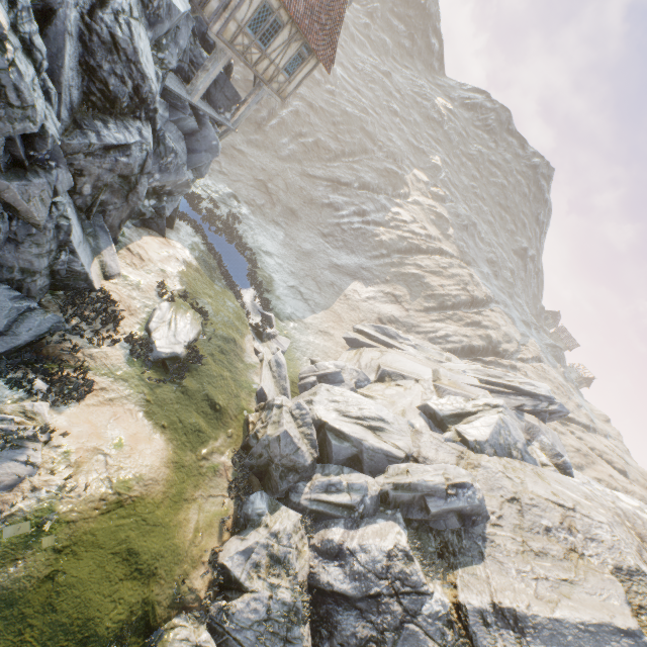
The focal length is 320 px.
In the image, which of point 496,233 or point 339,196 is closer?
point 339,196

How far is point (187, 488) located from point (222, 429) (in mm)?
3147

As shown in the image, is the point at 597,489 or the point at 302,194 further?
the point at 302,194

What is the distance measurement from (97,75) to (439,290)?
129ft

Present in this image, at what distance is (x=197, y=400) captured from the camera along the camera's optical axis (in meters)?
13.2

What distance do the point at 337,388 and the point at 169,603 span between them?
1240cm

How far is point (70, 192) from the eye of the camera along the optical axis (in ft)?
32.0

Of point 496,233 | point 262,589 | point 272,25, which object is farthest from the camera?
point 496,233

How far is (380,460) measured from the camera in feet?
51.2

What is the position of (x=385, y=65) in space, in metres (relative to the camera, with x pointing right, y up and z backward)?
(14.75, 61.28, -76.75)

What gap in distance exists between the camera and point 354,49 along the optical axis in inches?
2672

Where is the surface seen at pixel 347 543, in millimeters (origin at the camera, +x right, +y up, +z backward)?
(889, -8225, -12102)

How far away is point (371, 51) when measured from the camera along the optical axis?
75.0 meters

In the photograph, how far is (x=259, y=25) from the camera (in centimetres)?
1470

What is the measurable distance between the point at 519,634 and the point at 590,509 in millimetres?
7697

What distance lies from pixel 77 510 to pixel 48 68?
33.6 ft

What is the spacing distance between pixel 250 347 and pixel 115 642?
13.2 metres

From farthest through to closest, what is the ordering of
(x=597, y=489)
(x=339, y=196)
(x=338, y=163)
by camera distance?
(x=338, y=163), (x=339, y=196), (x=597, y=489)

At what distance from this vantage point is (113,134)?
9938 mm

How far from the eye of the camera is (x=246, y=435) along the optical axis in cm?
1480

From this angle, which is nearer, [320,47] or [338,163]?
[320,47]

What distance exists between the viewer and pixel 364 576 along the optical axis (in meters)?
11.2

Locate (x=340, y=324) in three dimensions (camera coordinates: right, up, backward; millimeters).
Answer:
(1525, -46, -29578)
